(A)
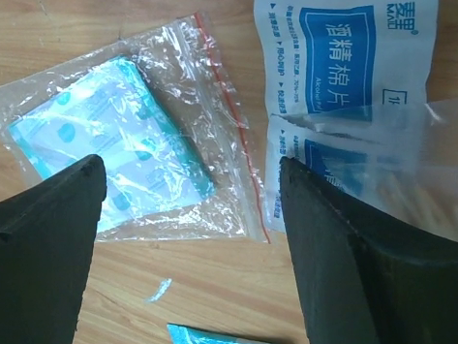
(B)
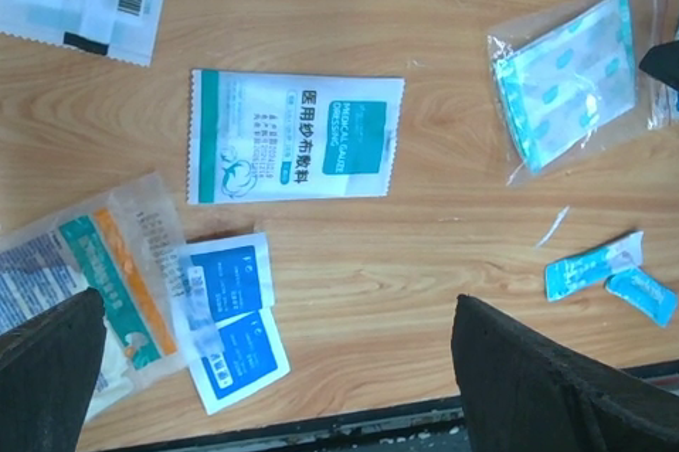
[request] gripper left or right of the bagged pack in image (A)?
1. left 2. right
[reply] 2. right
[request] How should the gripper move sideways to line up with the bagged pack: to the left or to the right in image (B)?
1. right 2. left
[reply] 1. right
